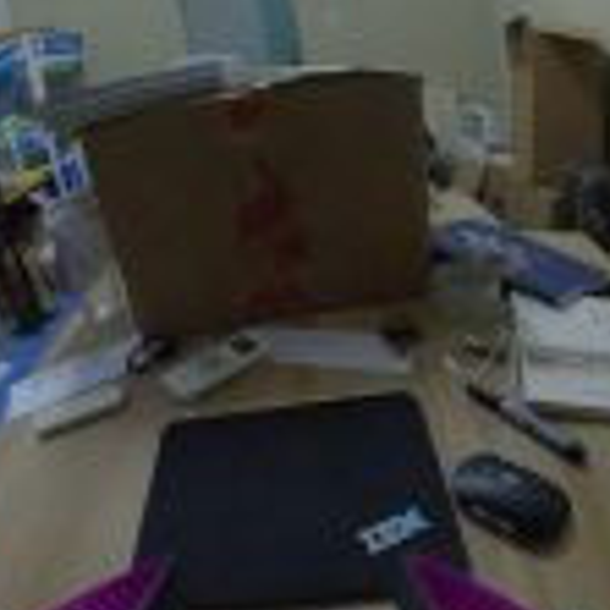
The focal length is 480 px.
distance the open book at pixel (585, 359) to the large cardboard box at pixel (255, 200): 423 millimetres.
depth at the large cardboard box at pixel (255, 200): 569 millimetres.
the black mouse mat at pixel (315, 497) depth from viewpoint: 373 millimetres.
the open book at pixel (585, 359) distance to camera: 469 millimetres.
farthest of the spot at pixel (442, 585) and the spot at pixel (8, 101): The spot at pixel (8, 101).
the spot at pixel (563, 392) depth: 427 millimetres.
distance the black mouse mat at pixel (315, 497) to the spot at pixel (57, 392): 394 millimetres.
depth of the spot at pixel (13, 431): 505 millimetres.
